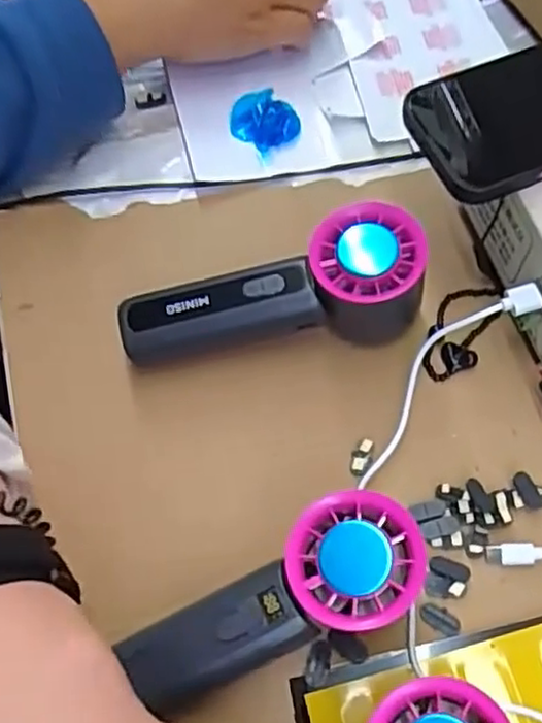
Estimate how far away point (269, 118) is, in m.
0.431
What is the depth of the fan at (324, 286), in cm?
37.3
